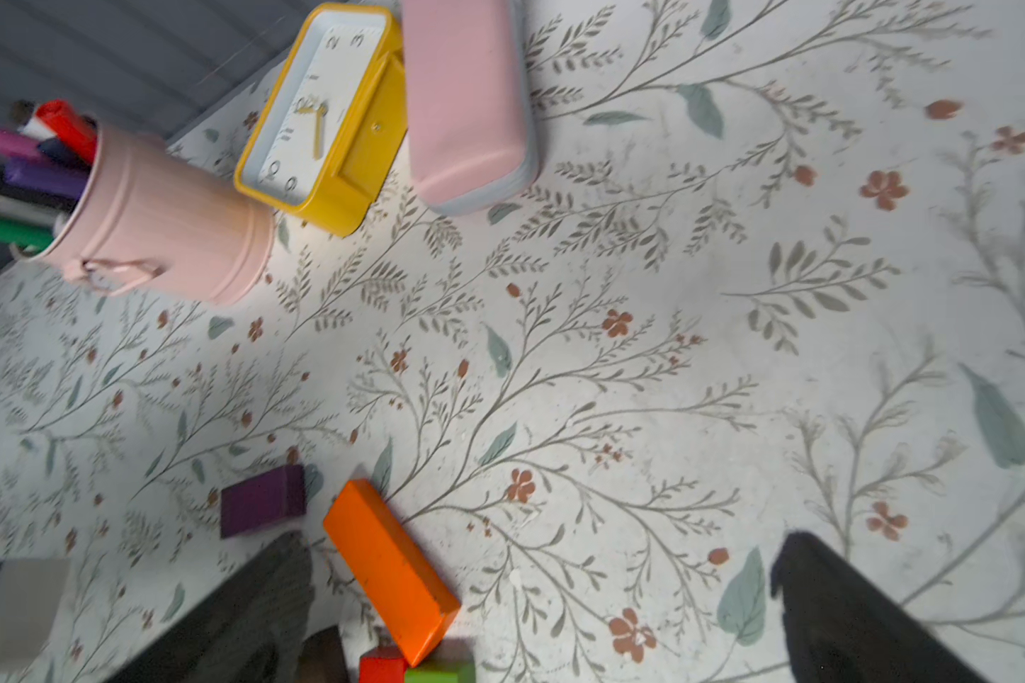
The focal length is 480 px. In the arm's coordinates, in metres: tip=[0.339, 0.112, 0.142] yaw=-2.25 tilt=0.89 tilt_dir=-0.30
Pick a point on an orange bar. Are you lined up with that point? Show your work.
Orange bar: at (392, 567)
Going straight down, the gripper lands at: (679, 510)
Offset right in the picture ≈ -0.143 m
Offset up in the picture ≈ -0.030 m
Picture right, in the arm's axes = (cos(yaw), sin(yaw)) = (cos(-2.25), sin(-2.25)) = (-0.628, -0.778)
Picture up, in the arm's axes = (-sin(yaw), cos(yaw)) = (0.778, -0.628)
Move = offset right × picture right + offset up × picture up = -0.143 × (-0.628, -0.778) + (-0.030) × (0.778, -0.628) = (0.066, 0.130) m
New position = tip + move = (0.339, 0.112) + (0.066, 0.130) = (0.405, 0.242) m
Distance to move = √(0.066² + 0.130²) = 0.146 m
Lined up (within 0.02 m)? 0.146 ≥ 0.02, so no
